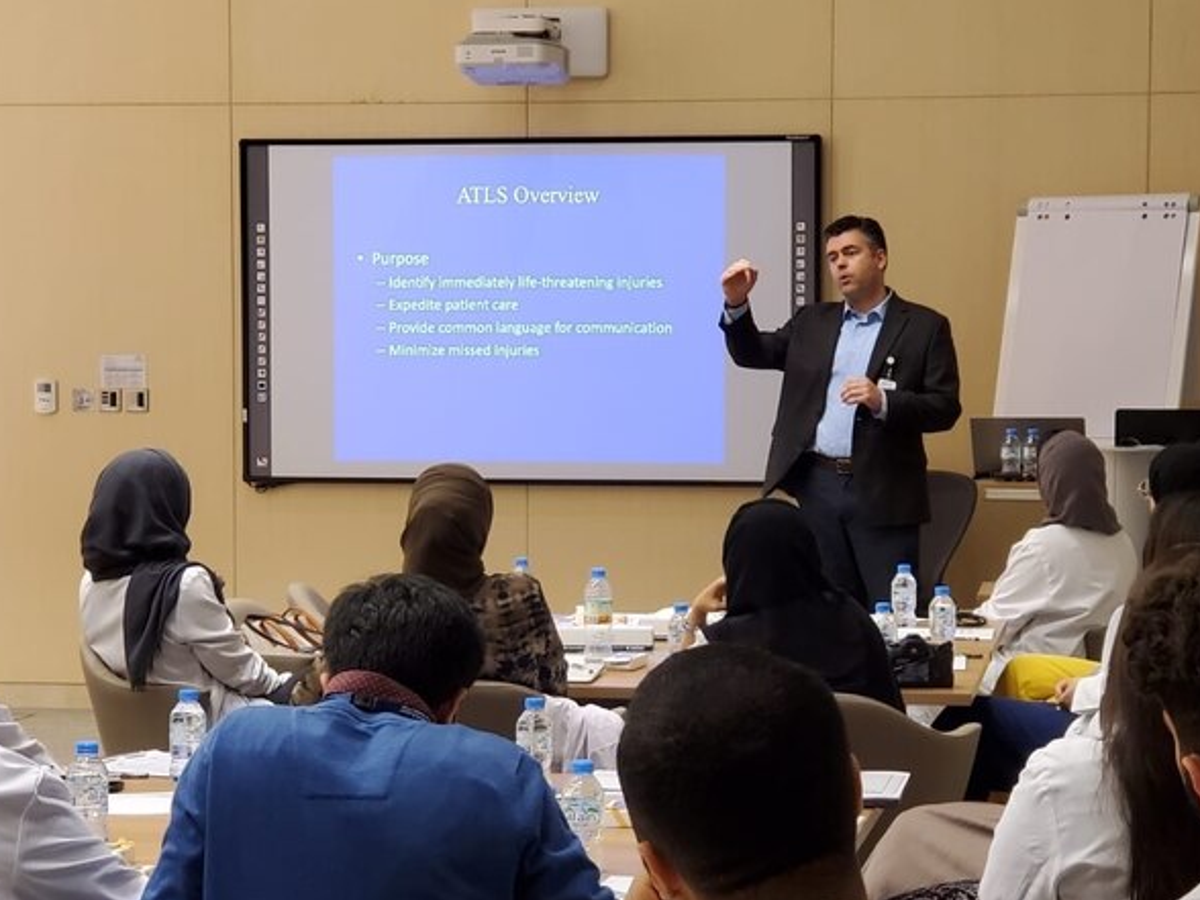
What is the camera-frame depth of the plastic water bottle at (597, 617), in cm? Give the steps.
Opposite edges: (600, 566), (600, 658)
Actual size parallel to the image plane ~ 29.1 cm
Size in pixels = 658 - 566 = 92 px
Focal length ~ 2020 px
Distance = focal length * actual size / size in pixels = 2020 * 29.1 / 92 = 638.9 cm
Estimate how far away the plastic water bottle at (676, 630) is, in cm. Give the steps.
Opposite edges: (680, 601), (674, 653)
Actual size parallel to the image plane ~ 15.9 cm
Size in pixels = sqrt((680 - 674)**2 + (653 - 601)**2) = 52 px
Distance = focal length * actual size / size in pixels = 2020 * 15.9 / 52 = 617.7 cm
